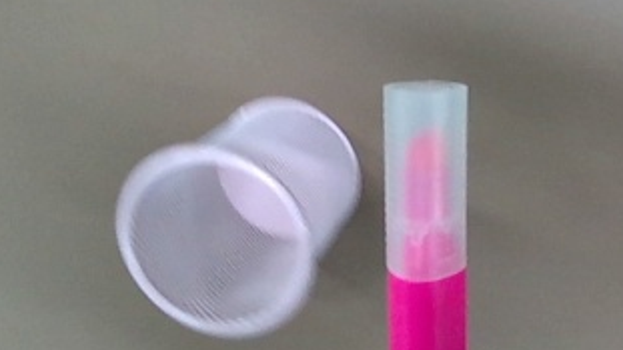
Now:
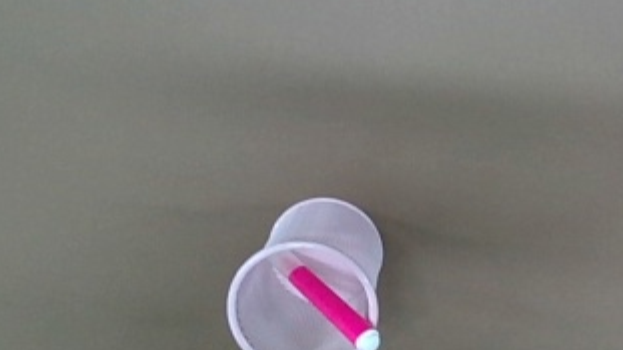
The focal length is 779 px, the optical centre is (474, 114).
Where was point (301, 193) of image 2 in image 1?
[277, 88]
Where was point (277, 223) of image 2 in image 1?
[235, 117]
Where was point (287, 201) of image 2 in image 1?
[256, 93]
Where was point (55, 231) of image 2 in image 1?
out of view
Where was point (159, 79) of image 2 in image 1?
out of view
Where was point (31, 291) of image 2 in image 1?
out of view
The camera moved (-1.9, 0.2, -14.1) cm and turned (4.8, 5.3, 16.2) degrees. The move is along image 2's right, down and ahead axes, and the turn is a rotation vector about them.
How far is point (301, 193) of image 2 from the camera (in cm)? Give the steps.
In image 1: (277, 88)
Lens distortion: small
With the camera's turn undone = (277, 88) rotated by (-4.8, -5.3, -16.2) degrees = (208, 221)
Disparity in x = 208 - 301 = -93 px
Pixels from centre = 208 - 474 = -266 px
Depth = (focal length · move right - pixels from centre · move ahead) / disparity = (779 · (-1.9) - (-266) · (-14.1)) / (-93) = (-1480.1 - 3750.6) / (-93) = -5230.7 / (-93) = 56.2 cm
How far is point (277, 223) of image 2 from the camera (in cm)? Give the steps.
In image 1: (235, 117)
Lens distortion: small
With the camera's turn undone = (235, 117) rotated by (-4.8, -5.3, -16.2) degrees = (173, 263)
Disparity in x = 173 - 277 = -104 px
Pixels from centre = 173 - 474 = -301 px
Depth = (focal length · move right - pixels from centre · move ahead) / disparity = (779 · (-1.9) - (-301) · (-14.1)) / (-104) = (-1480.1 - 4244.1) / (-104) = -5724.2 / (-104) = 55.0 cm
